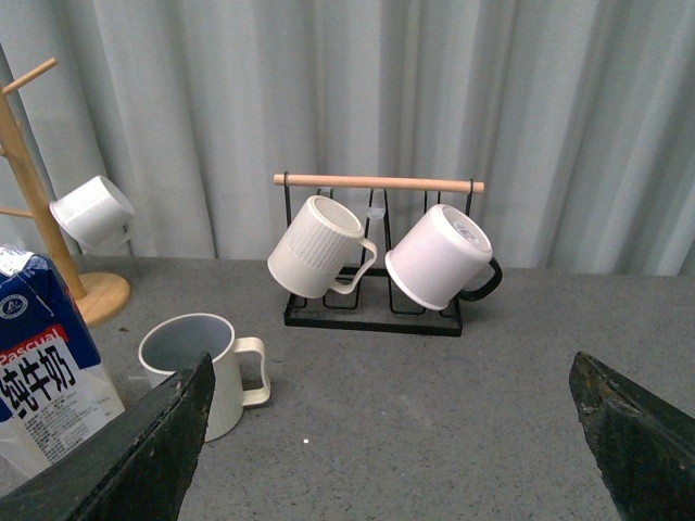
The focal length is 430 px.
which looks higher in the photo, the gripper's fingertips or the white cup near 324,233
The white cup near 324,233.
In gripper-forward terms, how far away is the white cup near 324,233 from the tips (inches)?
13.7 inches.
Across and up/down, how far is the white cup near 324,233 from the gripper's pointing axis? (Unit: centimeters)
3.5 centimeters left, then 13.6 centimeters down.
